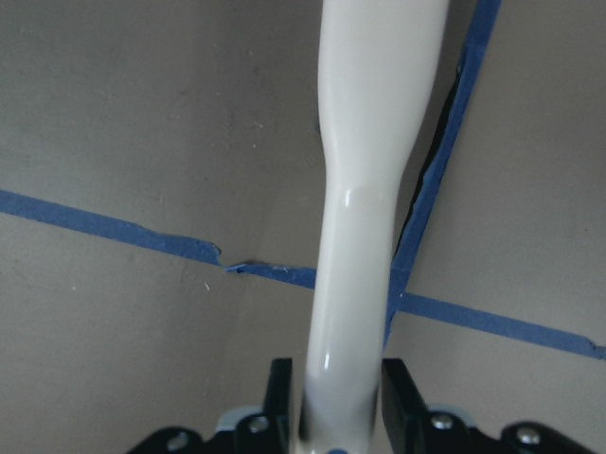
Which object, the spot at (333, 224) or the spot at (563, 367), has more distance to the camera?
spot at (563, 367)

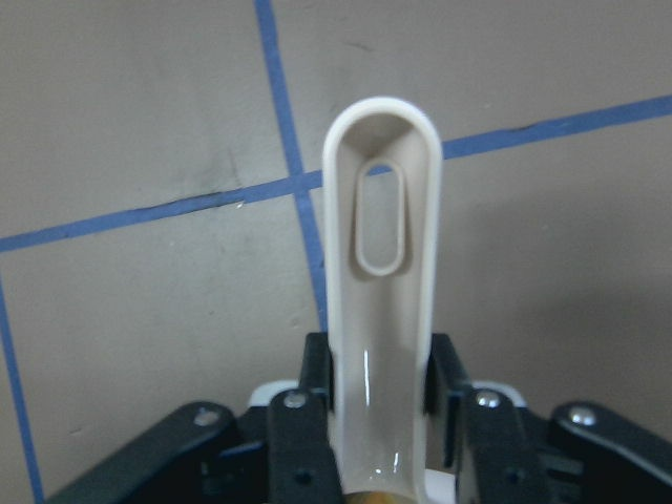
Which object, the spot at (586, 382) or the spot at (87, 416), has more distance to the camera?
spot at (87, 416)

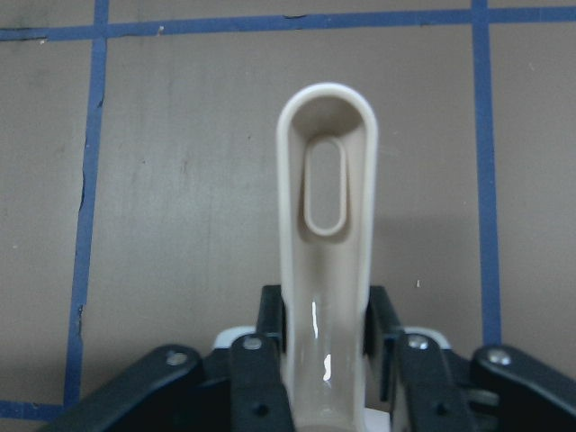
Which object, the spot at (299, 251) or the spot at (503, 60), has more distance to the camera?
spot at (503, 60)

